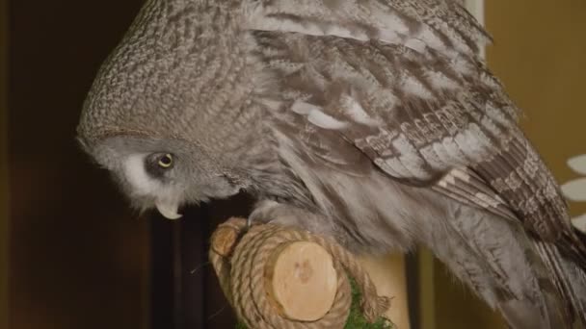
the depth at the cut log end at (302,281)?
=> Approximately 1024 mm.
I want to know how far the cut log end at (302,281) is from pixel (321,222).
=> Approximately 233 mm.
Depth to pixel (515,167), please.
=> Approximately 1200 mm.
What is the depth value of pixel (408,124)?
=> Approximately 1136 mm.
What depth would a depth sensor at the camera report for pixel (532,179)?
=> Approximately 1212 mm.
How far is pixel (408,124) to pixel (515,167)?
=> Approximately 146 mm.
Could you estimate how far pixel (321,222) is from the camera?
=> Approximately 1251 mm.
